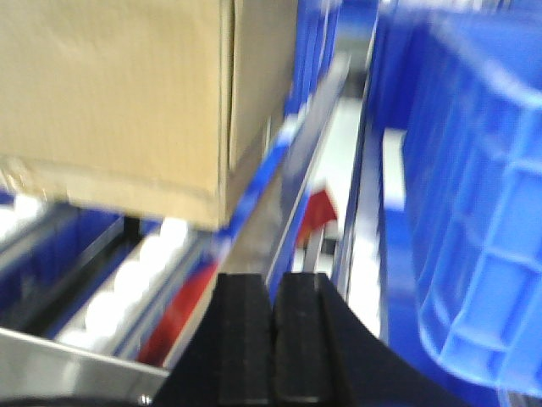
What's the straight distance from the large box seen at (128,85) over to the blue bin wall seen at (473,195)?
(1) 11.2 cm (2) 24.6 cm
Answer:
2
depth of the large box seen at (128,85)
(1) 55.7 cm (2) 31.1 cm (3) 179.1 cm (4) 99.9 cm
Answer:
2
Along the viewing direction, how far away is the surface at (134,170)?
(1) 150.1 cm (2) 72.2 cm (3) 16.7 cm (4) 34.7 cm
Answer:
4
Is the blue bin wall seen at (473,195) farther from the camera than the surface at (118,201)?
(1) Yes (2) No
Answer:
2
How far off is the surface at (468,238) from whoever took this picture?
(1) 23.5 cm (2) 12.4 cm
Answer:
1
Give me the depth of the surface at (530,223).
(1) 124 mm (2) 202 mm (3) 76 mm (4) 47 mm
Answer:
2
